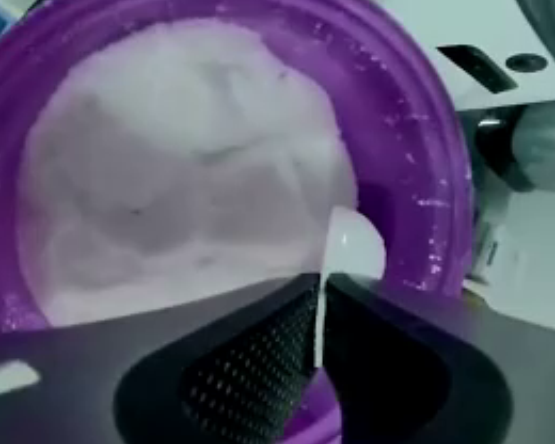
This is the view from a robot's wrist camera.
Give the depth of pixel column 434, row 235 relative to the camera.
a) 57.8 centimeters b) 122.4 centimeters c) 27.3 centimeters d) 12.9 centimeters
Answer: d)
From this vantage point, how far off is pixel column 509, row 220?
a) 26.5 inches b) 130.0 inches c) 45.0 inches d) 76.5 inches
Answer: c)
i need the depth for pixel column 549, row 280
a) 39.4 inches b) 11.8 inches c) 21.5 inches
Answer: a)
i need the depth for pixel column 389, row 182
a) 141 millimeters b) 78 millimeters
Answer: a)
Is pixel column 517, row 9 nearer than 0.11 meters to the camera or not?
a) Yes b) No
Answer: b)
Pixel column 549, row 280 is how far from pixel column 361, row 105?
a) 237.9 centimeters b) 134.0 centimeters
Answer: b)
